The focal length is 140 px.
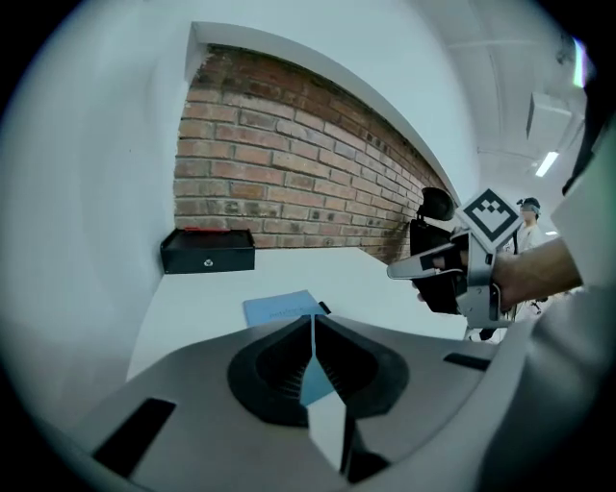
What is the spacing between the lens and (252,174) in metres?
0.425

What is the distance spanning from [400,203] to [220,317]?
1097 mm

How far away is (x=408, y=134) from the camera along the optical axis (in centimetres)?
56.8

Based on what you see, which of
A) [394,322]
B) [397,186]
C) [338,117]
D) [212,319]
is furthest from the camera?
[397,186]

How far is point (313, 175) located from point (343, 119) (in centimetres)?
28.3

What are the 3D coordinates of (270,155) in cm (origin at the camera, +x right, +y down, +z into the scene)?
(-13.2, -29.9, 42.7)

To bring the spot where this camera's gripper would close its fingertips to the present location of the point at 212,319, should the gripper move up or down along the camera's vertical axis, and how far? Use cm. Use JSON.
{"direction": "down", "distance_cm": 8.1}

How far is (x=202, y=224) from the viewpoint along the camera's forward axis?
403 mm

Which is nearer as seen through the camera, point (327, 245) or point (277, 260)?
point (277, 260)

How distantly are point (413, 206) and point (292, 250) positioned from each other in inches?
39.94

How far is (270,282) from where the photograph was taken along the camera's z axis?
363 millimetres

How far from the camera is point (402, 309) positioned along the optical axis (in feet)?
1.106

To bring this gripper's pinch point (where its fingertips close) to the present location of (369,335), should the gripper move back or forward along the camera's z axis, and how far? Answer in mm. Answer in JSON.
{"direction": "back", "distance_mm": 41}

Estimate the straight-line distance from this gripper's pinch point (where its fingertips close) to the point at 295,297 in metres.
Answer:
0.220

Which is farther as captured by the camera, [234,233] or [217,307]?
[234,233]

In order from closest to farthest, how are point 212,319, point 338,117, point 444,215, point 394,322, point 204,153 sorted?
point 212,319 → point 394,322 → point 204,153 → point 338,117 → point 444,215

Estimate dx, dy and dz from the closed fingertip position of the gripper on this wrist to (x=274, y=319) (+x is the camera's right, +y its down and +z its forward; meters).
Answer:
(-0.074, 0.083, 0.137)

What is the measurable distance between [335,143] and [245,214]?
1.464ft

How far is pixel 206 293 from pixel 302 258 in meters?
0.335

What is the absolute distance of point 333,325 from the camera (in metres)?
0.086

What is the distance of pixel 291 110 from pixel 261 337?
0.605 metres

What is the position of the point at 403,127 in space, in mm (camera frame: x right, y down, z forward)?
(454, -581, 523)

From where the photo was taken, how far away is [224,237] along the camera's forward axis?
1.294 ft

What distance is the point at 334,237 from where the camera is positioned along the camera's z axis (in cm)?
69.5

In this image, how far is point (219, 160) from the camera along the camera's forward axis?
0.361m

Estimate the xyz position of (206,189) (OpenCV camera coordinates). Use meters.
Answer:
(-0.319, -0.171, 0.374)
